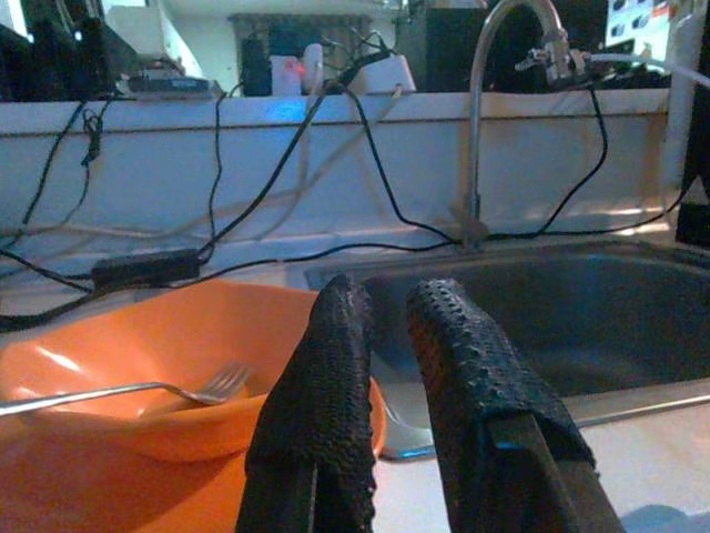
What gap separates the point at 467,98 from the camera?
621mm

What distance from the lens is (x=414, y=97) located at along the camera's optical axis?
0.610 m

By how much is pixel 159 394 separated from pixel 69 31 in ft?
1.818

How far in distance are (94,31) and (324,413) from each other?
0.688 meters

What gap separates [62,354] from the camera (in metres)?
0.258

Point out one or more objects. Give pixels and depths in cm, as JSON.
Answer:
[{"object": "fork", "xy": [219, 389], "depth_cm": 28.5}]

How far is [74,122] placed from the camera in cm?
54.2

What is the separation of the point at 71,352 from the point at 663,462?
328 mm

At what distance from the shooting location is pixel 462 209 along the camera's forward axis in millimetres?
665

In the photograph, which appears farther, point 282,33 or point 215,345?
point 282,33

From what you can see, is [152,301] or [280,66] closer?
[152,301]

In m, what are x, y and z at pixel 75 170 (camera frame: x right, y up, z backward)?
(-0.353, 0.125, -0.562)

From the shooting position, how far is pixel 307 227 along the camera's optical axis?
655mm

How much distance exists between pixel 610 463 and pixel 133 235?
578 millimetres

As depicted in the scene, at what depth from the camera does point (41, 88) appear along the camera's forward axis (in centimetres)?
58.2

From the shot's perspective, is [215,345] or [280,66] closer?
[215,345]

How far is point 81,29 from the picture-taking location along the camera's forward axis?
1.867ft

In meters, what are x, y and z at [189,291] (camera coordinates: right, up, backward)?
(-0.126, -0.016, -0.336)
